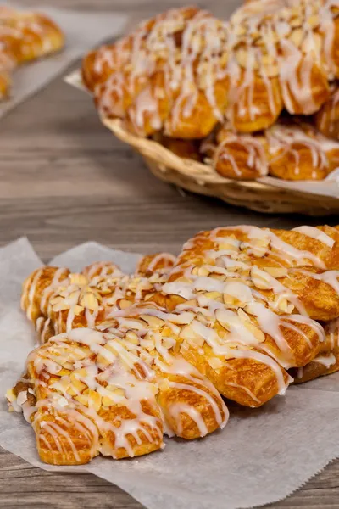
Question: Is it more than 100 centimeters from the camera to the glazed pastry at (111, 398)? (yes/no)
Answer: no

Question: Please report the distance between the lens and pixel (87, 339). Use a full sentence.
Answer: Looking through the camera, pixel (87, 339) is about 61.5 centimeters away.

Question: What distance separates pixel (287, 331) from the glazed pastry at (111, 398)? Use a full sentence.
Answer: The segment joining pixel (287, 331) and the glazed pastry at (111, 398) has a length of 8.6 centimeters.

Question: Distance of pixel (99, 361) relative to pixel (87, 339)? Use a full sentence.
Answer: In the real scene, pixel (87, 339) and pixel (99, 361) are separated by 1.7 centimeters, point to point.

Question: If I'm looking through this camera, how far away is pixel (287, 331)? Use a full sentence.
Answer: The distance from the camera to pixel (287, 331) comes out to 61.0 centimeters.

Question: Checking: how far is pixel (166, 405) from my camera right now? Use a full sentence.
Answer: The picture puts pixel (166, 405) at a depth of 59.3 centimeters.

